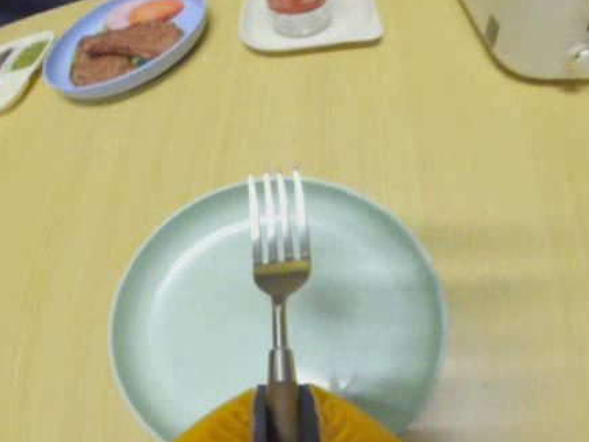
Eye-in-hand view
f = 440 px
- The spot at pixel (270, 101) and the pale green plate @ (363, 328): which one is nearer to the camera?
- The pale green plate @ (363, 328).
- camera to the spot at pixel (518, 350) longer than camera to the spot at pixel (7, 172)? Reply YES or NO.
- NO.
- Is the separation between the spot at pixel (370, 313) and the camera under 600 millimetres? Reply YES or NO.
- YES.
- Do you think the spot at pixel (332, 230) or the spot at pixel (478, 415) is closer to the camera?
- The spot at pixel (478, 415).
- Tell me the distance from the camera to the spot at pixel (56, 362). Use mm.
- About 274 millimetres.
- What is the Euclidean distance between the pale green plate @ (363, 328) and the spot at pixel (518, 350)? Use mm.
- About 99 millimetres.
